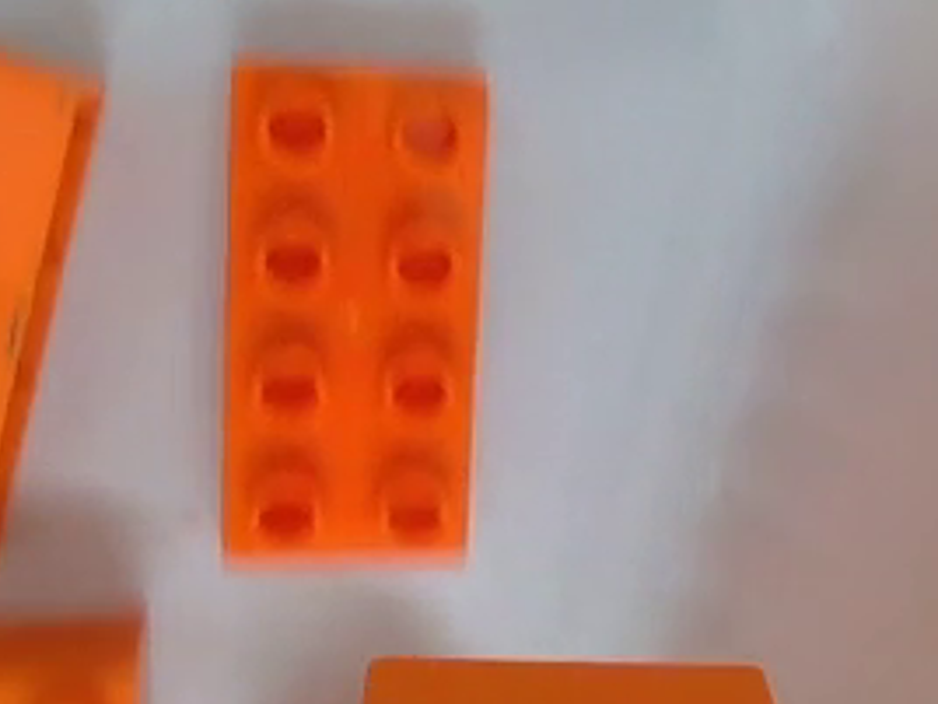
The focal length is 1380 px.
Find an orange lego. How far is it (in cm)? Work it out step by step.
Location: (355, 232)
Opposite edges: (345, 551), (360, 72)
Span in pixels = sqrt((360 - 345)**2 + (551 - 72)**2) = 479 px
Real span ~ 6.1 cm
Distance from the camera = focal length * real span / span in pixels = 1380 * 6.1 / 479 = 17.6 cm
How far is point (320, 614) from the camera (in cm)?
18.8
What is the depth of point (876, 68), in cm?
17.6
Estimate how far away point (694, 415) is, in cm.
19.6
